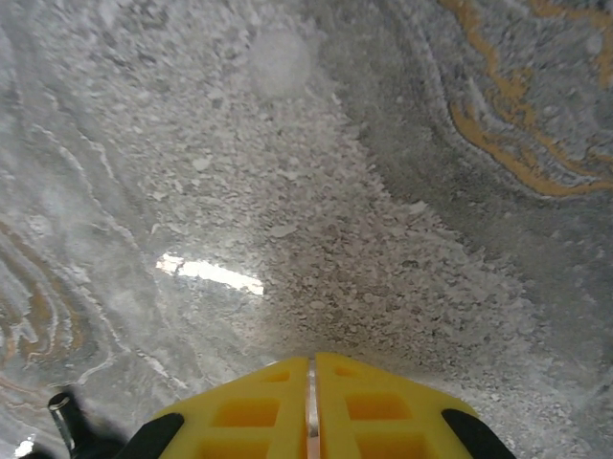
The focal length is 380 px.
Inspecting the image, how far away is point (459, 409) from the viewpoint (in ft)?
0.206

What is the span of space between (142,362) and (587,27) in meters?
0.127

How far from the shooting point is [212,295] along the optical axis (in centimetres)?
9.4

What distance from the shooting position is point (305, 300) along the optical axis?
9.1 cm

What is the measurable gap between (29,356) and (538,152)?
147mm

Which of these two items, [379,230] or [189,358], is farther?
[189,358]

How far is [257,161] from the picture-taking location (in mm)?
79

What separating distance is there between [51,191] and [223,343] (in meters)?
0.057

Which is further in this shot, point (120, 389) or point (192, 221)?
point (120, 389)

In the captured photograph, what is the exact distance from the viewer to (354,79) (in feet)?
0.231

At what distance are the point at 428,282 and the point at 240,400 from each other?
4.7 cm

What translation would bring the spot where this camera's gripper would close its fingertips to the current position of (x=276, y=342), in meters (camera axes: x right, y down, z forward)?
(-0.009, -0.006, 0.004)

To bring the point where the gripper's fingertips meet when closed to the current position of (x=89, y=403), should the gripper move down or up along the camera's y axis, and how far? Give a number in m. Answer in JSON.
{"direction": "down", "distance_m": 0.020}

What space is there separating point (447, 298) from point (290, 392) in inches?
1.60

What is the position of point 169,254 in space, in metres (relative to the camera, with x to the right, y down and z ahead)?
(-0.034, 0.006, 0.092)

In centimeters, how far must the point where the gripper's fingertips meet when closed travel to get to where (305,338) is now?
0.8

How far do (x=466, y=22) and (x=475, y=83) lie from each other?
0.034 ft

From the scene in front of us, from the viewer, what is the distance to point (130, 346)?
106mm

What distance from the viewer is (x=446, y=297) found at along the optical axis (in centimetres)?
8.4

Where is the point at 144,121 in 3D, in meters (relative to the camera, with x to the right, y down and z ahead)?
(-0.035, -0.023, 0.080)

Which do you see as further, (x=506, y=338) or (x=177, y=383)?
(x=177, y=383)

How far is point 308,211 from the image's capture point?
3.22 inches

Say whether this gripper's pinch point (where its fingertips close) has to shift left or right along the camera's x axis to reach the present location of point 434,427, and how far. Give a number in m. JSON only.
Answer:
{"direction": "right", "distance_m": 0.019}

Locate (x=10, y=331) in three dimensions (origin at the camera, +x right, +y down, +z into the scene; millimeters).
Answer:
(-89, 31, 111)

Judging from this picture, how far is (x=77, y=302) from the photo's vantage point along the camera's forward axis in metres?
0.103
